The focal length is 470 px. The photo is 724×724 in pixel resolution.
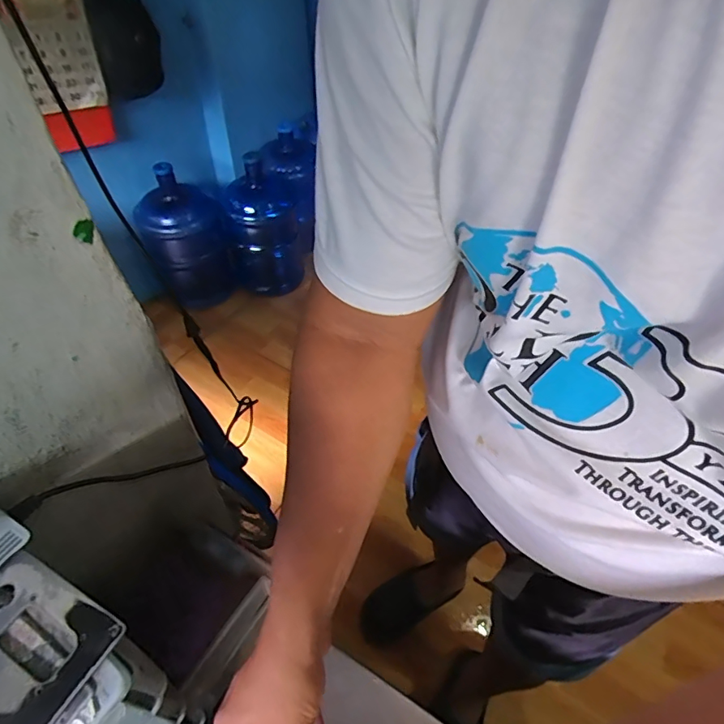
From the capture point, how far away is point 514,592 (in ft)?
1.607

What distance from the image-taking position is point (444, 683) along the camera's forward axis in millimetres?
1037

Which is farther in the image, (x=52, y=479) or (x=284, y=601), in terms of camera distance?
(x=52, y=479)

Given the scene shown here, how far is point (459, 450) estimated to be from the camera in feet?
1.181

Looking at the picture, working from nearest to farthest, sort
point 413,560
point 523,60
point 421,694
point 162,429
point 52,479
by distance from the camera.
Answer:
point 523,60 < point 52,479 < point 162,429 < point 421,694 < point 413,560

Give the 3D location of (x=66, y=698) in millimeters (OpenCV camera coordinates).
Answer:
(-167, 190, 267)

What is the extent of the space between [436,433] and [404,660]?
0.911m

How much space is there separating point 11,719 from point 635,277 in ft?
1.278

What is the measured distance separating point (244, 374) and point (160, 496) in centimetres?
113.8

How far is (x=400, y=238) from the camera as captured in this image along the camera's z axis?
0.255 metres

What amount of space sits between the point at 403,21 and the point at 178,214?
1.572 metres

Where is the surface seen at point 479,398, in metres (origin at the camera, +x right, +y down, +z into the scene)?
(0.082, 0.026, 0.329)

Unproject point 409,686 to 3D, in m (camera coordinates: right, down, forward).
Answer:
(0.105, 0.709, 1.029)

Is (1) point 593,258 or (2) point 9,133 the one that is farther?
(2) point 9,133

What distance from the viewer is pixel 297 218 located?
1.777 m

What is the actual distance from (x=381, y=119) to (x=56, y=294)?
24.3 cm

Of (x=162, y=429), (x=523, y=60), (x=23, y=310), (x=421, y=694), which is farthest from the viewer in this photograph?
(x=421, y=694)

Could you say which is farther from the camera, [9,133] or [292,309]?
[292,309]

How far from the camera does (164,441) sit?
47.8 cm

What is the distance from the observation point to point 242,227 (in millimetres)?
1664

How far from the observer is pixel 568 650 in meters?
0.604

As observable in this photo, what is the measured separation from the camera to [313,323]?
12.75 inches

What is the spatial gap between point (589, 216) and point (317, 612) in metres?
0.302
